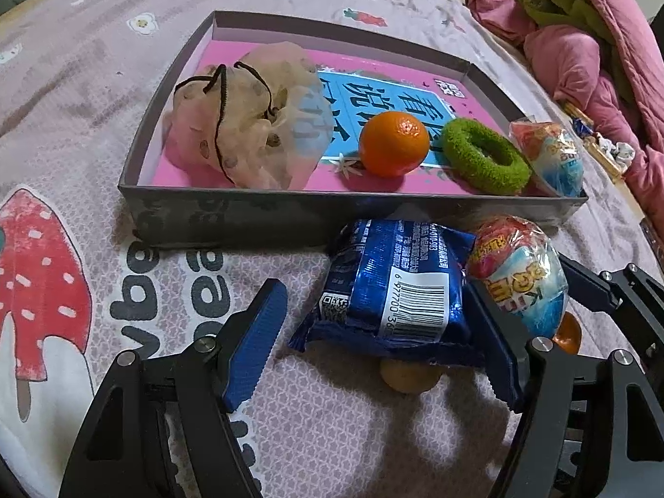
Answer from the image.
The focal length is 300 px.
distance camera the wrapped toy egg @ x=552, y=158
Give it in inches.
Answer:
7.8 in
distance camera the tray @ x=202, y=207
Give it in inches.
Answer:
3.8 in
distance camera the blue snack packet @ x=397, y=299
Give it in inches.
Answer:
3.8 in
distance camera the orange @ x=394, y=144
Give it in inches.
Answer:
5.9 in
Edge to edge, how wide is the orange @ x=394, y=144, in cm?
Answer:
3.9 cm
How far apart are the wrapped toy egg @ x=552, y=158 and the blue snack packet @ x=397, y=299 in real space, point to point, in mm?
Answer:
177 mm
